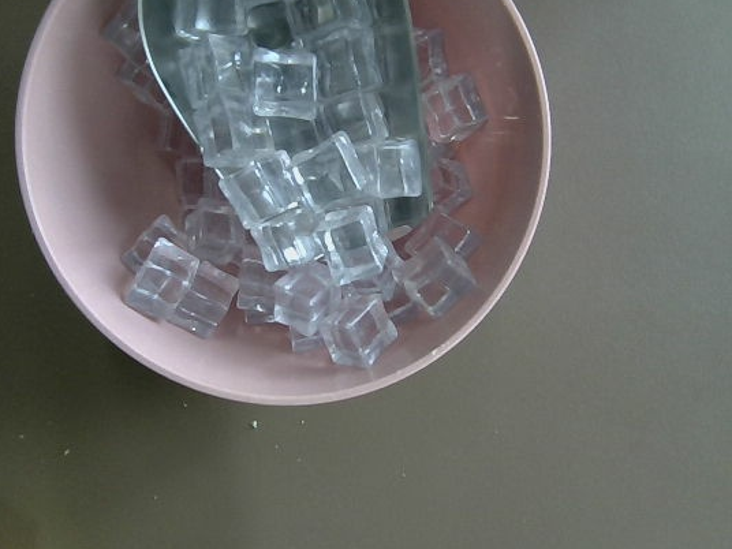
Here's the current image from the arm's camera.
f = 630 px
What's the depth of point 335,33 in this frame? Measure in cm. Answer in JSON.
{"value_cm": 24.3}

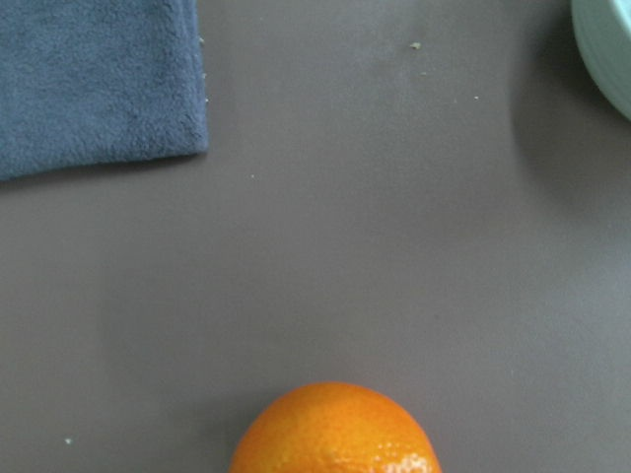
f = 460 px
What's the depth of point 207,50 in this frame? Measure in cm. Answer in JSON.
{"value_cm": 20.7}

